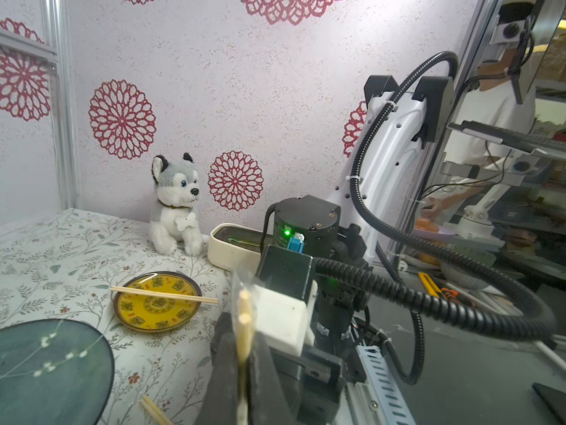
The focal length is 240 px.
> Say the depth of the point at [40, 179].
Roughly 58.9 centimetres
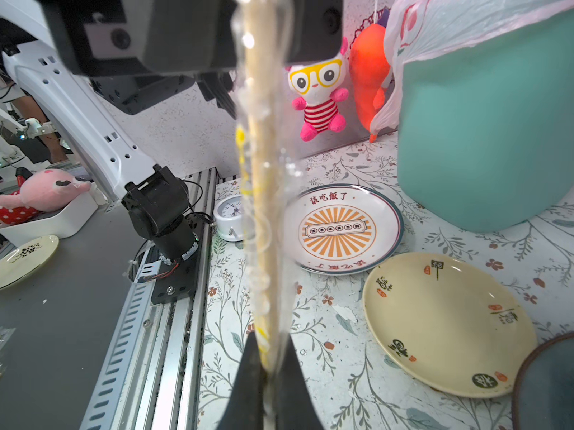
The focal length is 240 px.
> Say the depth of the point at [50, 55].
Roughly 26.7 centimetres
